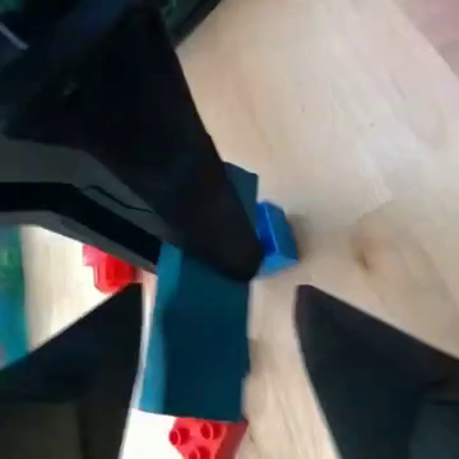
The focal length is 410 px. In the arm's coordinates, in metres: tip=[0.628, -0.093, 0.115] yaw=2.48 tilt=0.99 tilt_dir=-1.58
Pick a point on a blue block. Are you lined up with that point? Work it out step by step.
Blue block: pixel (273, 227)
Going straight down, the gripper lands at: (225, 305)
Offset right in the picture ~ -0.031 m (as if seen from straight overhead; perspective puts the point's pixel right of the landing spot)
Offset up in the picture ~ 0.057 m
Picture right, in the arm's axes = (cos(yaw), sin(yaw)) = (cos(2.48), sin(2.48)) = (-0.789, 0.614)
Picture up, in the arm's axes = (-sin(yaw), cos(yaw)) = (-0.614, -0.789)
Move = offset right * picture right + offset up * picture up = -0.031 * (-0.789, 0.614) + 0.057 * (-0.614, -0.789) = (-0.011, -0.064) m
Goal = tip + move = (0.628, -0.093) + (-0.011, -0.064) = (0.617, -0.157) m
Distance to move = sqrt((-0.011)**2 + (-0.064)**2) = 0.065 m
Lined up (within 0.02 m)? 0.065 >= 0.02, so no
